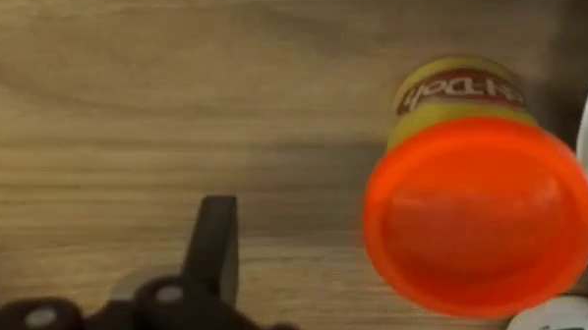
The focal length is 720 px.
What distance is the point at x=436, y=4 from the camera at? Answer: Approximately 0.188 m
Distance of the orange-lidded Play-Doh tub at pixel x=483, y=216 from the lens? Answer: Approximately 0.152 m
For this photo, is the point at x=158, y=81 or the point at x=285, y=262 closer to the camera? Answer: The point at x=158, y=81
How far back from the lens is the point at x=450, y=49? Answer: Approximately 0.194 m
